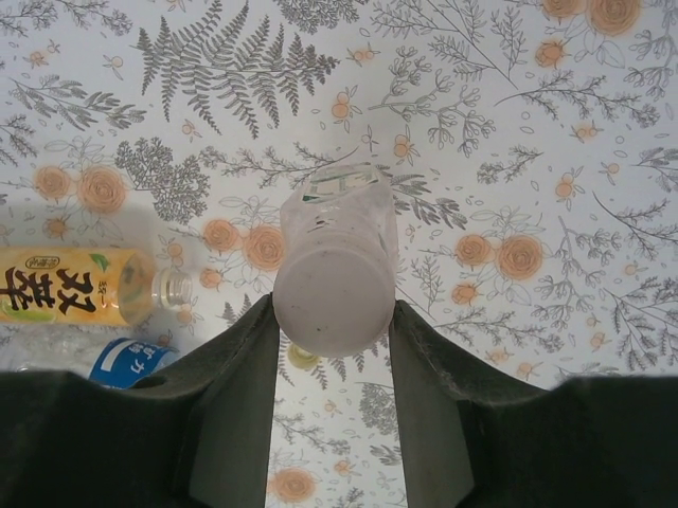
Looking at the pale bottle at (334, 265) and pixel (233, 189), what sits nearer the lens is the pale bottle at (334, 265).
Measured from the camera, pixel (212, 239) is 35.7 centimeters away.
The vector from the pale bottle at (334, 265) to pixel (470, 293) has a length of 25.5 centimeters.
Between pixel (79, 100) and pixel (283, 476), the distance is 38.4 centimeters.
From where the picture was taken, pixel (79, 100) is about 33.5 centimeters away.
